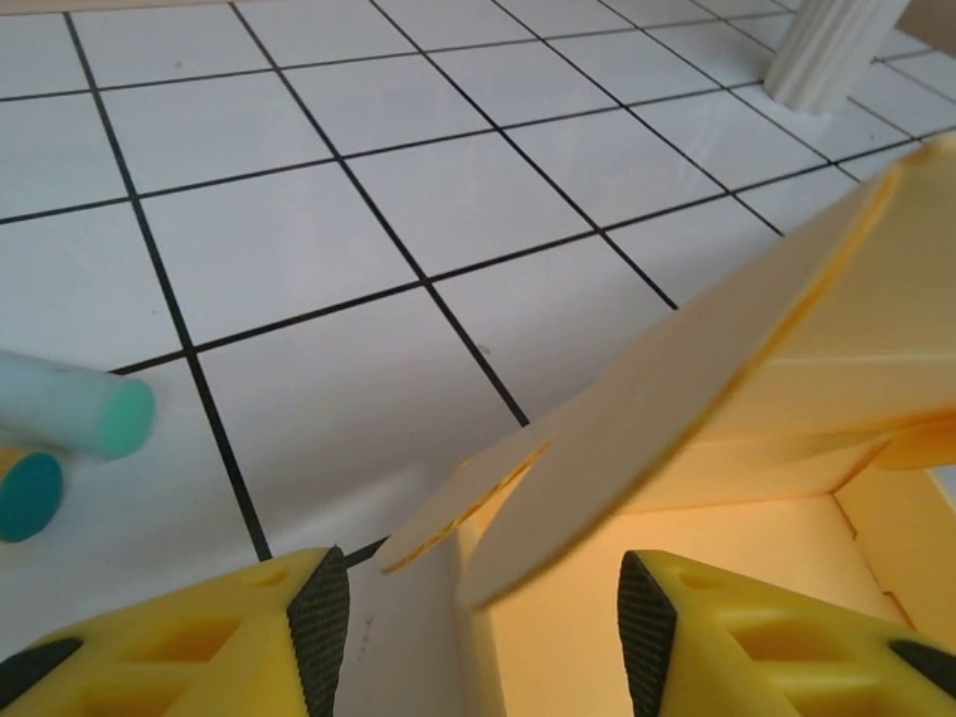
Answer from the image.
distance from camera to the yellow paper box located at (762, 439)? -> I'd say 17.6 centimetres.
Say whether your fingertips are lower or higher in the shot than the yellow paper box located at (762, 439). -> The fingertips are lower in the shot.
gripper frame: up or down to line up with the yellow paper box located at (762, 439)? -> It's down.
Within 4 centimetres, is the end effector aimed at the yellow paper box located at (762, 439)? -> no
